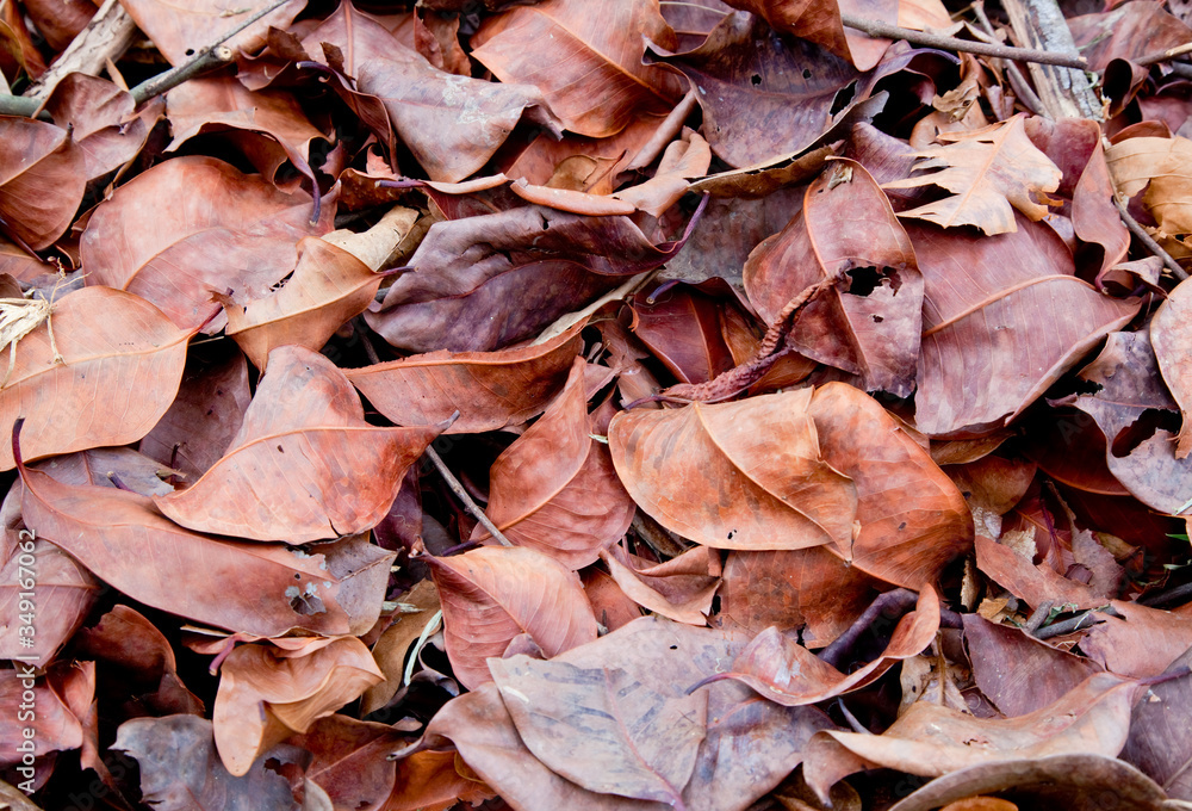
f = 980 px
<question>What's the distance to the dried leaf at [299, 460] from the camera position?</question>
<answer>That's 27.5 cm.</answer>
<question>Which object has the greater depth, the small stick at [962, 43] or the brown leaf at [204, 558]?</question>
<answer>The small stick sits farther back.</answer>
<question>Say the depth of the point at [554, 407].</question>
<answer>Close to 29.4 cm.</answer>
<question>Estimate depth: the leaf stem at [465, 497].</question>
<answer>I'd estimate 30.2 cm.</answer>
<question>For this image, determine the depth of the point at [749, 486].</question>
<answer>Somewhere near 28.1 cm.</answer>
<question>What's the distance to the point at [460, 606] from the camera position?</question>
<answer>Estimated at 27.6 cm.</answer>
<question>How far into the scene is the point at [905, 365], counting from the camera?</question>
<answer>I'd estimate 29.0 cm.</answer>
